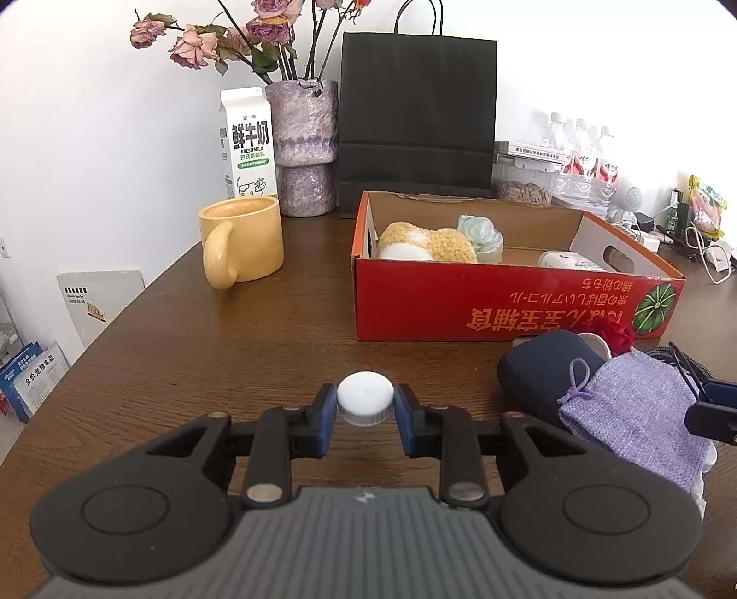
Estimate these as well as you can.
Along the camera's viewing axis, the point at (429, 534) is 48 millimetres out.
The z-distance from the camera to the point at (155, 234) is 717 millimetres.
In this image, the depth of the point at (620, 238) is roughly 342 millimetres.
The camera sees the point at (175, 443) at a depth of 75 millimetres.
